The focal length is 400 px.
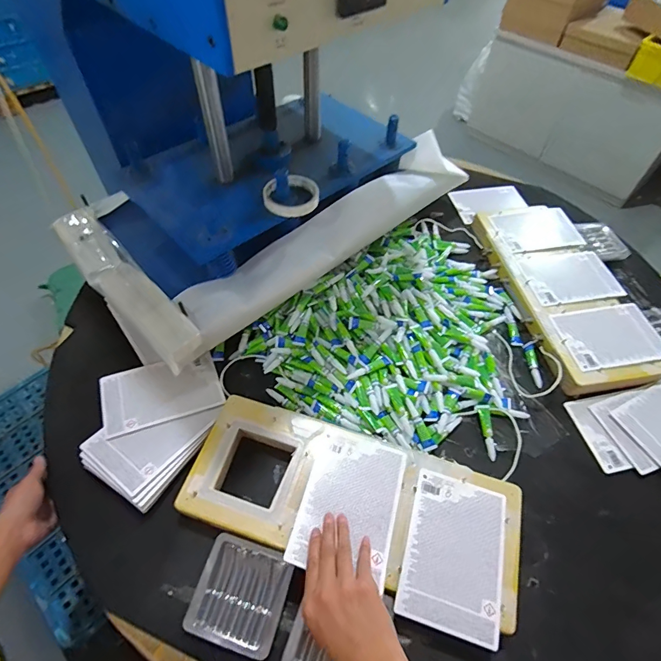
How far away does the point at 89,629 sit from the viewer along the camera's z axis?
71.7 cm

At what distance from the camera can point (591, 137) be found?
6.936 ft

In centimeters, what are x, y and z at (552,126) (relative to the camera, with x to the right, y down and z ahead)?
(123.4, -113.5, 222.8)

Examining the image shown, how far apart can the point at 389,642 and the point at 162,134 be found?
0.85 meters

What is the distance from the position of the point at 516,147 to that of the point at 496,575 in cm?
257.6

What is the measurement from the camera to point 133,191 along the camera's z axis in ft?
2.21

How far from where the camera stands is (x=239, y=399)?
1.944ft

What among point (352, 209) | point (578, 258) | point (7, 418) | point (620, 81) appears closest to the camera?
point (352, 209)

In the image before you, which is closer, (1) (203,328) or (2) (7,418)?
(1) (203,328)

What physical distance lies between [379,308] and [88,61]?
2.246ft

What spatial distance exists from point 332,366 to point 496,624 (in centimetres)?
37.6

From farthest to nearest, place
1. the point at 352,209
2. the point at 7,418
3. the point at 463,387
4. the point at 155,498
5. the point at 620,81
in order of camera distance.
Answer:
the point at 620,81 > the point at 7,418 > the point at 352,209 > the point at 463,387 > the point at 155,498

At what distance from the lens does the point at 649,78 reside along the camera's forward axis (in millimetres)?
1789

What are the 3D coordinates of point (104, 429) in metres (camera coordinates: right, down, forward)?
(-0.319, 0.140, 0.567)

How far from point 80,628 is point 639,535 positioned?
36.42 inches

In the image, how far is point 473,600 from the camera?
1.502 ft

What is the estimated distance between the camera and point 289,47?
0.42m

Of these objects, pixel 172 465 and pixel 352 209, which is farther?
pixel 352 209

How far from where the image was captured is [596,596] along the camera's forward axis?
507 millimetres

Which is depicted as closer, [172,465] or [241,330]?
[172,465]

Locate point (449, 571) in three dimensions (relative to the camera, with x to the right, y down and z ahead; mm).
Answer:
(141, 285, 474)

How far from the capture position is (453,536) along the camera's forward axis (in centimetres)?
49.7

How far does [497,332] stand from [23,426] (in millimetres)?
1075
